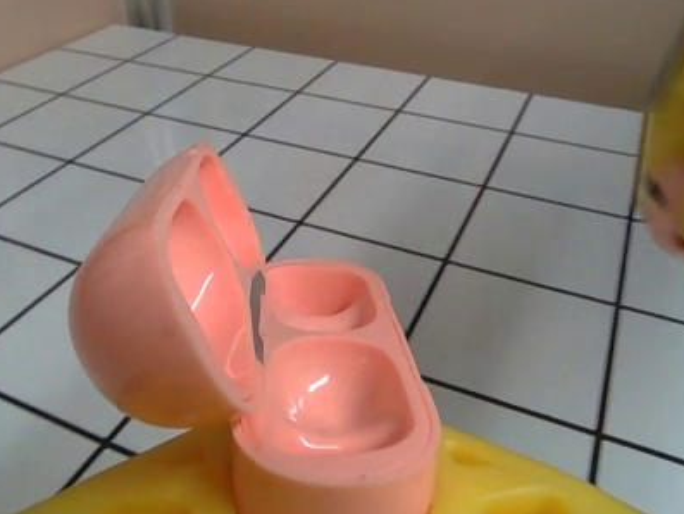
The distance from the camera to the open coral-pink charging case at x=319, y=413 comes out to 0.076m.
In this image, the depth of the spot at pixel x=295, y=18 is roughly 0.765m.
In this image, the depth of the spot at pixel x=621, y=197 is roughly 0.493m.
